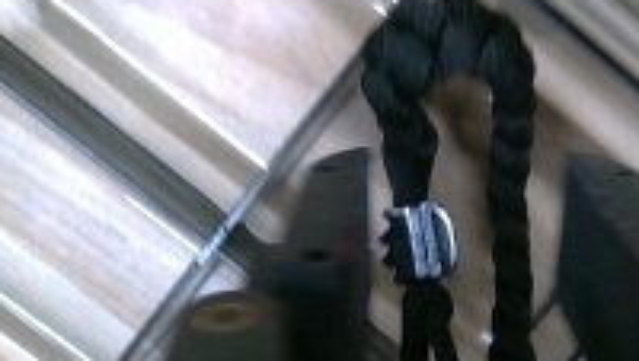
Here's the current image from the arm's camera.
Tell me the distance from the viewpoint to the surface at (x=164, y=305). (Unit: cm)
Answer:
14.8 centimetres
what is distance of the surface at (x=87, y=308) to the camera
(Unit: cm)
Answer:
15.1 centimetres
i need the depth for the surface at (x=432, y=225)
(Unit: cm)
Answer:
10.9 centimetres
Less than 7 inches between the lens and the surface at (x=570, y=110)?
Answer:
yes
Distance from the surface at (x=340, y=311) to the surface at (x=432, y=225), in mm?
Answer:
38 millimetres
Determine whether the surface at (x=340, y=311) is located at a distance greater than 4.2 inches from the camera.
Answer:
no
